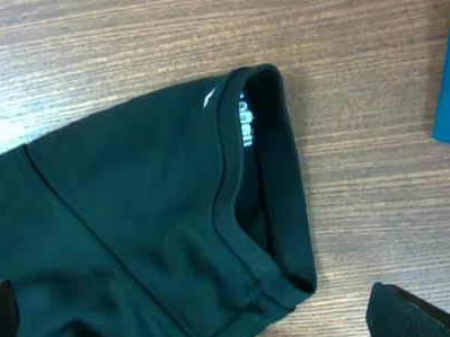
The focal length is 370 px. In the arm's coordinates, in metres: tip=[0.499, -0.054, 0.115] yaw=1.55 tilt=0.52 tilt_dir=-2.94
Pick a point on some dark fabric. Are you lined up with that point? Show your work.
Dark fabric: pixel (89, 216)
Spot straight below the gripper: (227, 242)
Error right in the image: about -0.084 m
Error up in the image: about 0.013 m
Image right, in the arm's axes = (cos(yaw), sin(yaw)) = (cos(1.55), sin(1.55)) = (0.021, 1.000)
Image up, in the arm's axes = (-sin(yaw), cos(yaw)) = (-1.000, 0.021)
Move = error right * image right + error up * image up = -0.084 * (0.021, 1.000) + 0.013 * (-1.000, 0.021) = (-0.015, -0.084) m
Target = tip + move = (0.499, -0.054) + (-0.015, -0.084) = (0.484, -0.138) m
Length of the move = sqrt((-0.015)^2 + (-0.084)^2) = 0.085 m
Lined up (within 0.02 m)? 0.085 >= 0.02, so no
